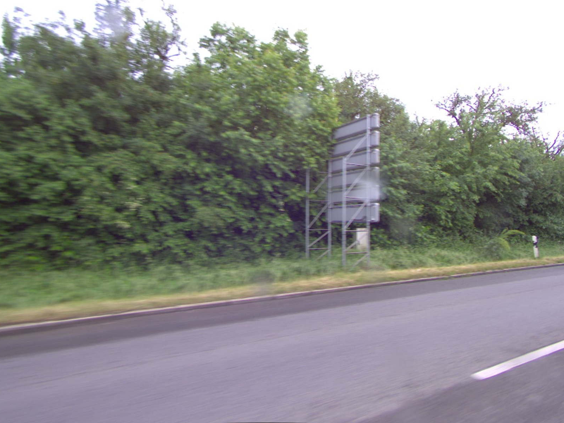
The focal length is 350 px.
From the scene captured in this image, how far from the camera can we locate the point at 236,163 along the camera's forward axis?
1103 cm

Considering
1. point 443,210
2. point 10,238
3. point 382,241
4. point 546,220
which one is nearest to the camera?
point 10,238

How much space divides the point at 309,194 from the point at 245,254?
122 inches

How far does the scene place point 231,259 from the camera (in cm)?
1112

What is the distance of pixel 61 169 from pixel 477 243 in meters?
19.1

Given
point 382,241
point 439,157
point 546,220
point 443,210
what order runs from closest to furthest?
point 382,241 < point 443,210 < point 439,157 < point 546,220

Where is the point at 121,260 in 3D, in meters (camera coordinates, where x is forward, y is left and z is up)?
(9.47, 4.45, -1.30)

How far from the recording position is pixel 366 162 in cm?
1118

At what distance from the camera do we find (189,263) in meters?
10.2

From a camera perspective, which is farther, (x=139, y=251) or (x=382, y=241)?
(x=382, y=241)

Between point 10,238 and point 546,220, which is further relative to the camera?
point 546,220

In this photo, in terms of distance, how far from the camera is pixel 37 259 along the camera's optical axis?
8.44 metres

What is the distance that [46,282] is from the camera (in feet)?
25.3

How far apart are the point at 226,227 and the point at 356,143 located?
4923mm

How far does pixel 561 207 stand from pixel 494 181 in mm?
9880

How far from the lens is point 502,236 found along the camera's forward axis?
18434 millimetres

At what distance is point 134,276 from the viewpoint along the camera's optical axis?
8064mm

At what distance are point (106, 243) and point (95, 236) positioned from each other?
46cm

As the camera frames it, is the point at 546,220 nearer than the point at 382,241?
No

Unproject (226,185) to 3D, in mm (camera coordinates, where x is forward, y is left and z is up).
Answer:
(10835, 1744, 764)

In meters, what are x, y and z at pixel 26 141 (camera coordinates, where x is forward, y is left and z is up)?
(8.56, 6.48, 1.70)

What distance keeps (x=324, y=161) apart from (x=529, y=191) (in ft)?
55.7

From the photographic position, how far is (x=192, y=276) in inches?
337
